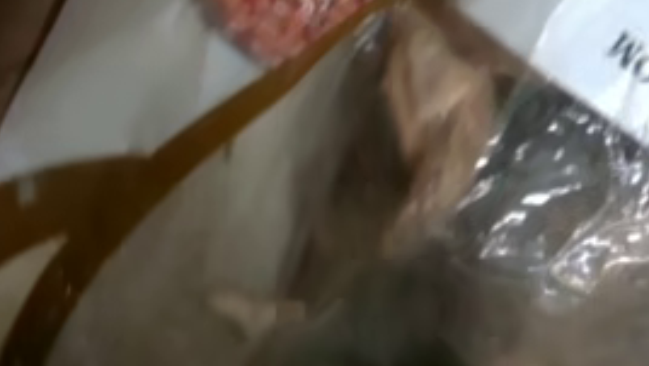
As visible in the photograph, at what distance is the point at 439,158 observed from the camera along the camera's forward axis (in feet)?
0.280

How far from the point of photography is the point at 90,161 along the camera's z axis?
0.259 ft

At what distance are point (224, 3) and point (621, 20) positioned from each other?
1.62 inches

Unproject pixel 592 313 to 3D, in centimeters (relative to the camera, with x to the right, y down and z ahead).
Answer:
(3.3, 1.6, 9.3)

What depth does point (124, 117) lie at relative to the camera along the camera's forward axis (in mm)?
78

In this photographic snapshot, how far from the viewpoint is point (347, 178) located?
8.7 centimetres

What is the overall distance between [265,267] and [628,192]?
4.2 centimetres

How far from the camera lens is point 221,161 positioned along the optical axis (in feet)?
0.273

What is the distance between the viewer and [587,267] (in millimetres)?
90

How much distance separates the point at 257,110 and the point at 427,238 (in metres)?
0.024

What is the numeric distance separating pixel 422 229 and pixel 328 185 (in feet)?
0.038

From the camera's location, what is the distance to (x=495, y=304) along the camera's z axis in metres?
0.092

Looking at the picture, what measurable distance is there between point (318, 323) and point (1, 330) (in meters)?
0.032

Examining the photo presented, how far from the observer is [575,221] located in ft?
0.290

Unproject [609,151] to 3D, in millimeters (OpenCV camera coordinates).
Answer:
(32, -4, 85)

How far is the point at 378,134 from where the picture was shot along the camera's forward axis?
0.085 meters

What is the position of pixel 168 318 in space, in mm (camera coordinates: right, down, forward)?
(-16, 14, 87)

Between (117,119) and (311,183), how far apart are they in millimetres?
21
